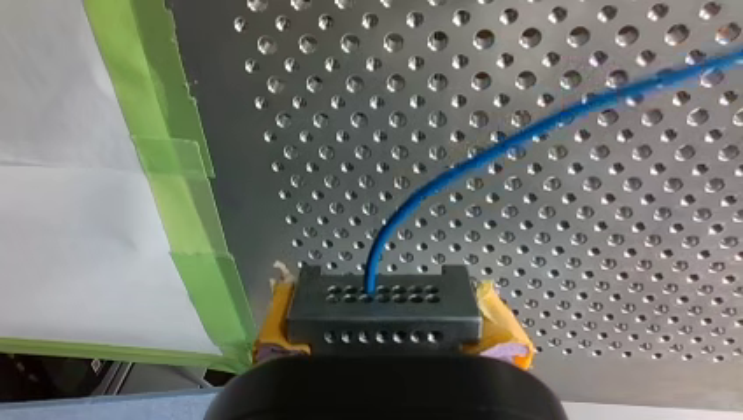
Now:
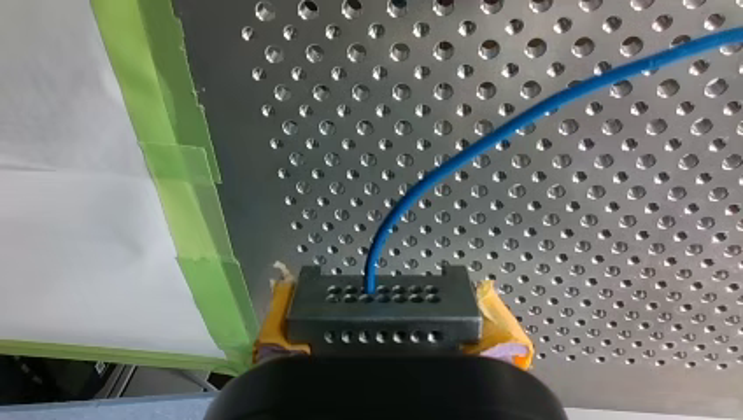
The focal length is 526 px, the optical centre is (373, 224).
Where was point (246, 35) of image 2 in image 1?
[238, 27]
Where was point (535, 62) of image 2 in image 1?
[530, 52]
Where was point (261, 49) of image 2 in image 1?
[254, 40]
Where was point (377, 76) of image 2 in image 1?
[371, 67]
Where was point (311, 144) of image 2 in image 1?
[304, 137]
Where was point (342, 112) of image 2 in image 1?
[336, 104]
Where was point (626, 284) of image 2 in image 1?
[622, 277]
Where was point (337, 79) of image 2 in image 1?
[330, 70]
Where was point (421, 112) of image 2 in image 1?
[415, 104]
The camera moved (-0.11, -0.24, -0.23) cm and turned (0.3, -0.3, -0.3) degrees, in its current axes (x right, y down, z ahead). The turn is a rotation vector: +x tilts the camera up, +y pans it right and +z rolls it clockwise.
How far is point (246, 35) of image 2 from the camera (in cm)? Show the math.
In image 1: (238, 27)
Lens distortion: small
With the camera's turn undone = (238, 27) rotated by (-0.3, 0.3, 0.3) degrees = (242, 30)
Parallax in y = 30 - 35 = -5 px, too small to triangulate
Depth ≈ 25.0 cm
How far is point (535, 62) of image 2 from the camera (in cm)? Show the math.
In image 1: (530, 52)
Lens distortion: small
With the camera's turn undone = (530, 52) rotated by (-0.3, 0.3, 0.3) degrees = (534, 56)
Parallax in y = 56 - 62 = -6 px, too small to triangulate
Depth ≈ 23.9 cm
